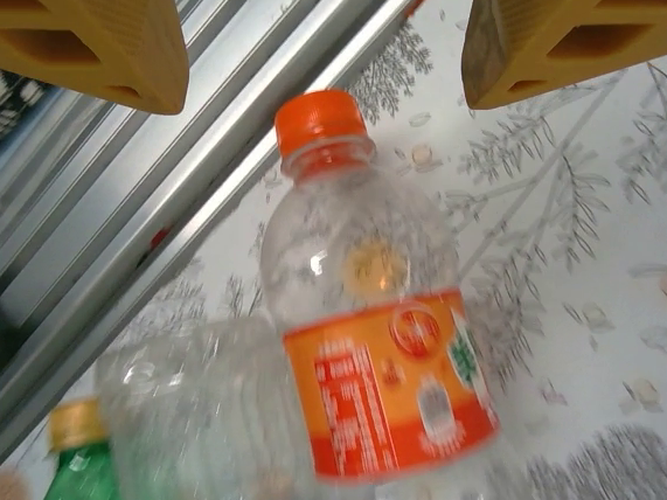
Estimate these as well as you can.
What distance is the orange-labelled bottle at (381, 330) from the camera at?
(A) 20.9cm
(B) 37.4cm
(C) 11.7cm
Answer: C
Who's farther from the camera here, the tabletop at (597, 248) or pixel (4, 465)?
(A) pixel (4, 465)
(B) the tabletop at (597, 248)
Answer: A
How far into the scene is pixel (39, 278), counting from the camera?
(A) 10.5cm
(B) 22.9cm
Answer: B
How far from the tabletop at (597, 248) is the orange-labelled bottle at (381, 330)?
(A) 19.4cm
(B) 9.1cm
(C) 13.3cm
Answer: B
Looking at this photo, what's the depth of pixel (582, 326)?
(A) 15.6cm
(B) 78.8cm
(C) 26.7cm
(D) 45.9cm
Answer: A
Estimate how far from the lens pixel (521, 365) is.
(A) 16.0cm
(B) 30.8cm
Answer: A
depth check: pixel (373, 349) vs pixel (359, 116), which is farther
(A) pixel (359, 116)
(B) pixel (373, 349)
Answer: A
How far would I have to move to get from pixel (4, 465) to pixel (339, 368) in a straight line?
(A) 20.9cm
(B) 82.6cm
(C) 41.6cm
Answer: A
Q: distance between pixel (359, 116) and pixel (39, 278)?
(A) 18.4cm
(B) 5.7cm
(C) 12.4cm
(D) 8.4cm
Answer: A
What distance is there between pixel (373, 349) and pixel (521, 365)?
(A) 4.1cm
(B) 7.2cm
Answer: B
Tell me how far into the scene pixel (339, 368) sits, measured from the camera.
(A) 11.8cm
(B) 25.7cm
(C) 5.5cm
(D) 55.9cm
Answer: A
